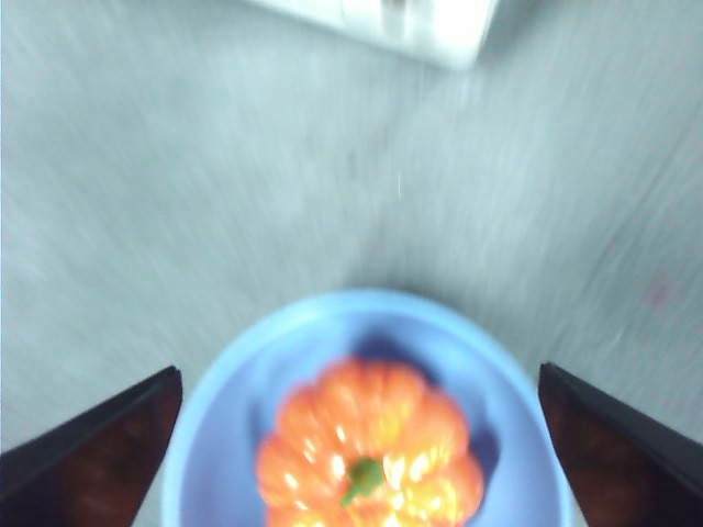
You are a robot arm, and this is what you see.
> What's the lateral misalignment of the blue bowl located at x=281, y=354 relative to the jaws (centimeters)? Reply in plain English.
Roughly 3.2 cm to the left for the blue bowl located at x=281, y=354.
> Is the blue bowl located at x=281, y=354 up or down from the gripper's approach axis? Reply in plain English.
To aim directly at the blue bowl located at x=281, y=354, the end effector must shift, in its own frame, down.
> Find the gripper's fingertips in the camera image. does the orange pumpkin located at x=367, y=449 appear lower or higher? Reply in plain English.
The orange pumpkin located at x=367, y=449 is lower in the camera image.
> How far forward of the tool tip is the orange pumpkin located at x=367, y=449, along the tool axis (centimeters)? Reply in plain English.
I'd say 2.8 cm.
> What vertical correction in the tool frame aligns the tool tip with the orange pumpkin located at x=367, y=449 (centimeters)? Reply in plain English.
Roughly 4.6 cm down.
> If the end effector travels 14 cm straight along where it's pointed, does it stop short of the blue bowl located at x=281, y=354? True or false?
false
